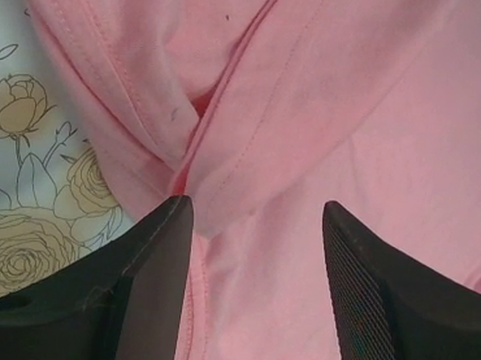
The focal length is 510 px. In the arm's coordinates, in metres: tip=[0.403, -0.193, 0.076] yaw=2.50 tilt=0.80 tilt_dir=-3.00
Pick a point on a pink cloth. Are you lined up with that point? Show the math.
Pink cloth: pixel (286, 46)
Where the gripper would land if lowered vertically: (210, 181)
Offset right in the picture ≈ 0.041 m
Offset up in the picture ≈ 0.039 m
Picture right, in the arm's axes = (cos(yaw), sin(yaw)) = (cos(2.50), sin(2.50)) = (-0.801, 0.598)
Picture up, in the arm's axes = (-sin(yaw), cos(yaw)) = (-0.598, -0.801)
Move = offset right · picture right + offset up · picture up = 0.041 · (-0.801, 0.598) + 0.039 · (-0.598, -0.801) = (-0.056, -0.007) m
Target = tip + move = (0.403, -0.193) + (-0.056, -0.007) = (0.347, -0.200) m
Distance to move = √((-0.056)² + (-0.007)²) = 0.056 m
Lined up (within 0.02 m)? 0.056 ≥ 0.02, so no
